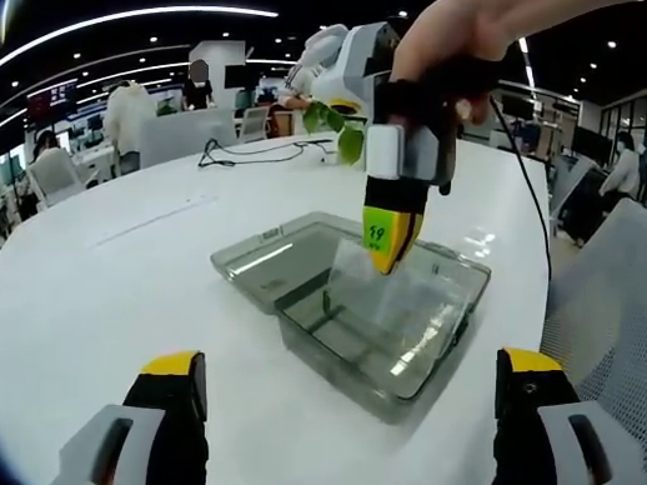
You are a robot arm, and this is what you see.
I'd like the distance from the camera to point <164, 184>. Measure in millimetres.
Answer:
609 millimetres.
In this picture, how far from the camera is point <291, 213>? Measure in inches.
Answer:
17.0 inches.
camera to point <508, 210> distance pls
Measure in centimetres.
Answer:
45.6 centimetres.
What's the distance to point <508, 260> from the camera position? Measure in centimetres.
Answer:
30.0 centimetres.
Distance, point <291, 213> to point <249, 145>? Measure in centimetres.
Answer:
76.2 centimetres.
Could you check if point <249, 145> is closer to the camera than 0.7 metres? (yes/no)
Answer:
No.
